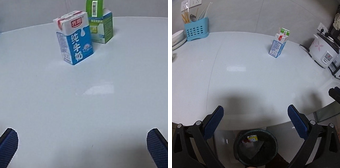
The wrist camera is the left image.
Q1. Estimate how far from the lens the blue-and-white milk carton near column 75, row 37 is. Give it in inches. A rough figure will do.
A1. roughly 13in

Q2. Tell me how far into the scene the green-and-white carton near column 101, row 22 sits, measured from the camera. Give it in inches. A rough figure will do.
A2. roughly 15in

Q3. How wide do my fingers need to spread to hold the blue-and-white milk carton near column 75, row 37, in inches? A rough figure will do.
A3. roughly 3in

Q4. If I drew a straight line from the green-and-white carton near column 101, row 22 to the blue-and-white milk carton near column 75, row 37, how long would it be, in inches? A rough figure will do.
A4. roughly 4in

